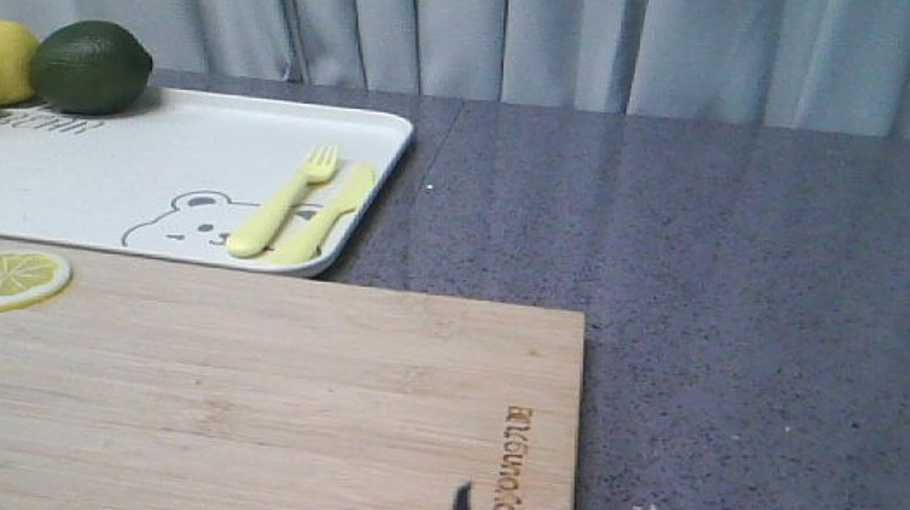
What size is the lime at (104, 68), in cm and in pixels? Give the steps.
True size ≈ 8.7 cm
Edges: (30, 68), (151, 68)
Size in pixels = 151 - 30 = 121 px
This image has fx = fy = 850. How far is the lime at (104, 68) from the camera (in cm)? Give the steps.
Distance = focal length * true size / size in pixels = 850 * 8.7 / 121 = 61.1 cm
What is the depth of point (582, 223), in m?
0.542
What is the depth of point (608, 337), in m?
0.430
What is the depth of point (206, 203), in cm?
53.6
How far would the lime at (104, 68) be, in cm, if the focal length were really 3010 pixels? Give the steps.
Distance = focal length * true size / size in pixels = 3010 * 8.7 / 121 = 216.4 cm
